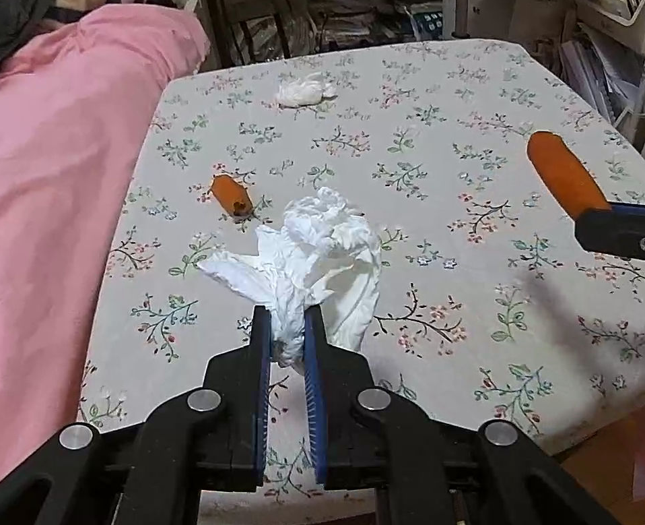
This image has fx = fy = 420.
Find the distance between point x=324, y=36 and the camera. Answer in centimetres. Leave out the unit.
142.4

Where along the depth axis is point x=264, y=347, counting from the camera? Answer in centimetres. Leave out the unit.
10.1

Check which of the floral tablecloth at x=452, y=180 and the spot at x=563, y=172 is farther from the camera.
floral tablecloth

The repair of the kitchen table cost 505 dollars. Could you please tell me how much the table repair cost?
The table repair cost 505 dollars.

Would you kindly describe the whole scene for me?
A black gripper is holding a crumpled white tissue over a surface covered with a floral-patterned cloth. A smaller white scrap and a short orange piece lie on the cloth, and a longer orange object is held in a dark tool at the right. Pink fabric runs along the left side, with some clutter in the background.

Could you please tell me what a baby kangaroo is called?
A joey

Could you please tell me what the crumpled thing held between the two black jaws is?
A crumpled white tissue

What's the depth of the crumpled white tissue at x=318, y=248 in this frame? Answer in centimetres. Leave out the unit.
13.1

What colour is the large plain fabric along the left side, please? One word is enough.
Pink

